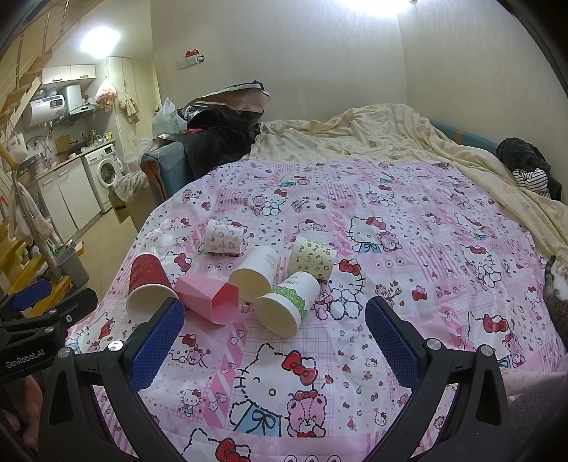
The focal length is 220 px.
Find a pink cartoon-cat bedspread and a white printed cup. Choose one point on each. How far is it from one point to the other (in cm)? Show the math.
Pink cartoon-cat bedspread: pixel (417, 236), depth ≈ 40.8 cm
White printed cup: pixel (280, 310), depth ≈ 25.7 cm
Offset across the image ≈ 31.7 cm
Depth offset = 40.8 - 25.7 = 15.1 cm
Distance = √(offset across the image² + depth offset²) = √(31.7² + 15.1²) = 35.1 cm
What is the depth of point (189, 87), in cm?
133.7
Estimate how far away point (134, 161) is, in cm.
85.7
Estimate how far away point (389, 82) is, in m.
1.228
